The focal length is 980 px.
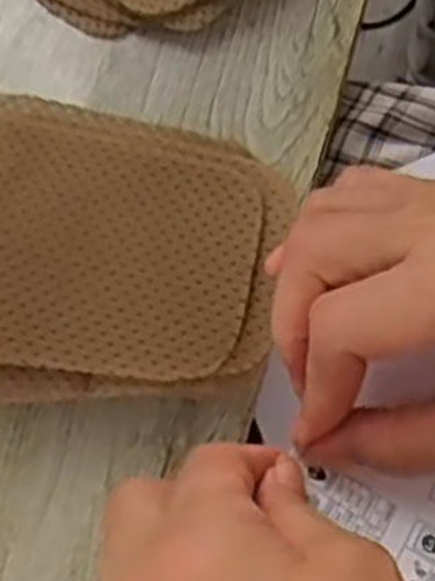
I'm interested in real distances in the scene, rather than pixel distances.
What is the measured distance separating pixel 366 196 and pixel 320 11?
0.582 feet

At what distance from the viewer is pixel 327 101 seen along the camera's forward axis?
429 millimetres

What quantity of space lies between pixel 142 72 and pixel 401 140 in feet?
0.403

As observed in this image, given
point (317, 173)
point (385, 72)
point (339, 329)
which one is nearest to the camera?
point (339, 329)

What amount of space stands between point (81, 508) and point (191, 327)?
84 mm

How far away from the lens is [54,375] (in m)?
0.373

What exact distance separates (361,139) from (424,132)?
0.099ft

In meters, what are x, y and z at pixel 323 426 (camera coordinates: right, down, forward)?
(0.031, 0.039, 0.289)

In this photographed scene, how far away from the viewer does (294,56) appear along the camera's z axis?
43.7 cm

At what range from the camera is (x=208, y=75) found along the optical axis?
1.445 feet

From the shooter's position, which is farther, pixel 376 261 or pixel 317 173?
pixel 317 173

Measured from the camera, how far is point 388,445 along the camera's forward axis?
283mm

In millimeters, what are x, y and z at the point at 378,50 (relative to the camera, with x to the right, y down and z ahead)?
(174, -258, 1028)

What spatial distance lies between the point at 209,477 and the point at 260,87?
0.222 meters

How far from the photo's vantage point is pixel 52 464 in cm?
39.8

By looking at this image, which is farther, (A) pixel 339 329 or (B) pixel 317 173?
(B) pixel 317 173

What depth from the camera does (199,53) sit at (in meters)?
0.446

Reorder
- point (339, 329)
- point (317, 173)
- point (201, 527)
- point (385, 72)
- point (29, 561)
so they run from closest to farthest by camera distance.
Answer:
point (201, 527)
point (339, 329)
point (29, 561)
point (317, 173)
point (385, 72)

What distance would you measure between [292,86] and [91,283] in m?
0.132

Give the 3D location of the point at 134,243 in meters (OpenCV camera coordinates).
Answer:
(-0.031, -0.018, 0.379)

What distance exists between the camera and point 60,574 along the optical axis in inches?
15.23

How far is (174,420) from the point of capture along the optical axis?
39.7cm

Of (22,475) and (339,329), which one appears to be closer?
(339,329)
